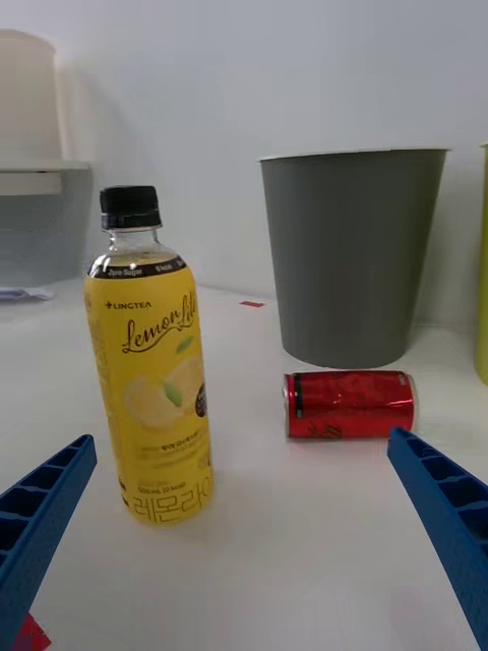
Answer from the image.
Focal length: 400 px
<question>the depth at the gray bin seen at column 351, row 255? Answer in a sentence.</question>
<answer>That's 39.9 cm.</answer>
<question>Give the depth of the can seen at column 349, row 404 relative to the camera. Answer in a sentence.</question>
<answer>It's about 31.2 cm away.</answer>
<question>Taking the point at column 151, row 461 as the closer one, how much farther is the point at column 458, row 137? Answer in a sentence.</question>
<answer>The point at column 458, row 137 is 23.3 cm farther back.</answer>
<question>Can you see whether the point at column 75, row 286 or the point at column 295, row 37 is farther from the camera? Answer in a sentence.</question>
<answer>It's the point at column 75, row 286.</answer>
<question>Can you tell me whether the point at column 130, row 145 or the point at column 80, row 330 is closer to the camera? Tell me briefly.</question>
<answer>The point at column 80, row 330, I think.</answer>
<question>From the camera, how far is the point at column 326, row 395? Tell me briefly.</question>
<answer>About 31.5 cm from the camera.</answer>
